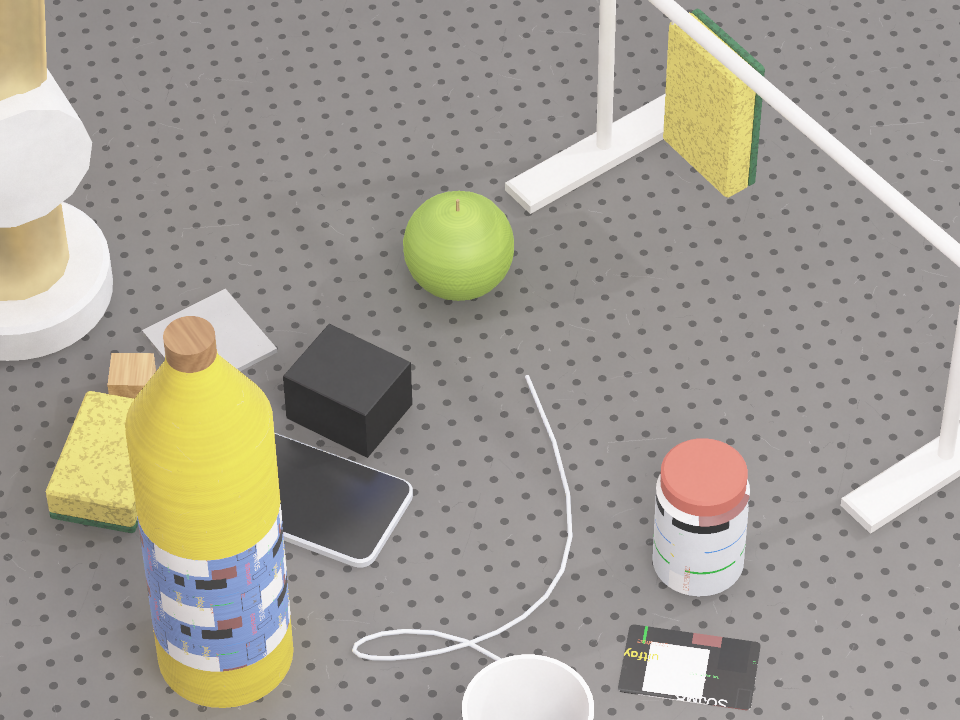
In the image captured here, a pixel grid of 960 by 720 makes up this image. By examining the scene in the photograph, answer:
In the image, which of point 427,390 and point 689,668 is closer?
point 689,668

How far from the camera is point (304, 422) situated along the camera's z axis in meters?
2.24

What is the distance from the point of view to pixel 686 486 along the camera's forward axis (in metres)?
2.08

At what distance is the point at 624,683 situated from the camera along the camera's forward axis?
2105 millimetres

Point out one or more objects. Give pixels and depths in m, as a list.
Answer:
- jar [701, 517]: 2.087 m

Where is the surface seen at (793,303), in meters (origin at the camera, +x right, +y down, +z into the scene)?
(0.222, -0.040, 2.318)

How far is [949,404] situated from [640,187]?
0.34 metres

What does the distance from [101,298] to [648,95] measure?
44.9 centimetres

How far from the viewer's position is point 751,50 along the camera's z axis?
248.7cm

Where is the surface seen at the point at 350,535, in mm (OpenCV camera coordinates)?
(-86, 116, 2176)

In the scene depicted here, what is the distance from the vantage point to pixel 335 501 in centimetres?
219.5

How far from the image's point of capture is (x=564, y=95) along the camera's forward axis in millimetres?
2457

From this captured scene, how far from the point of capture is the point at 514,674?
200.9 cm

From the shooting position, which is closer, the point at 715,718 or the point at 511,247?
the point at 715,718

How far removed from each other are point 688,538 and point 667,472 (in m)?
0.05

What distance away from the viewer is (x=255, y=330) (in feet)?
7.55

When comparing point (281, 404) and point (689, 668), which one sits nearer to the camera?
point (689, 668)

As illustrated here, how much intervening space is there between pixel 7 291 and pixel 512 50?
0.45 metres
